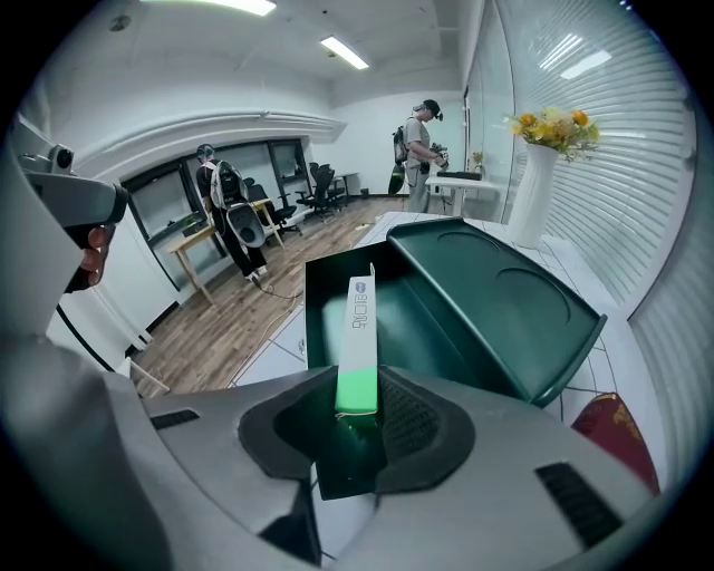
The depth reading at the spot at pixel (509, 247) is 0.17m.
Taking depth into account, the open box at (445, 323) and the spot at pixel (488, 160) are 2.05m apart.
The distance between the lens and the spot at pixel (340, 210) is 3.58m.
